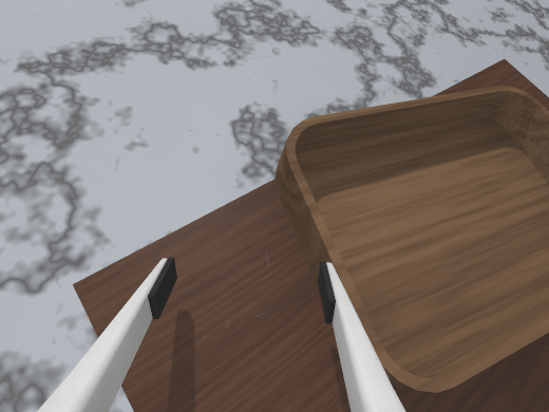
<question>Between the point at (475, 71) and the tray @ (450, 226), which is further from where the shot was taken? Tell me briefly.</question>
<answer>The point at (475, 71).</answer>
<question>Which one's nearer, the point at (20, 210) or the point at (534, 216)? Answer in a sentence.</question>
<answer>That would be the point at (20, 210).</answer>
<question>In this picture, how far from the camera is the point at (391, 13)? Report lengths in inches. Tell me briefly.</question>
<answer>Depth: 10.9 inches.</answer>
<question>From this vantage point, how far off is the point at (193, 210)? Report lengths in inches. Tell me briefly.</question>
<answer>About 6.1 inches from the camera.</answer>
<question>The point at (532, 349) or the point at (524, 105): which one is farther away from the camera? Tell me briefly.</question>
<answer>the point at (524, 105)</answer>
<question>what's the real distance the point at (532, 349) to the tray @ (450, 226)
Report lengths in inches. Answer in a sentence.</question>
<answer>My estimate is 3.0 inches.</answer>
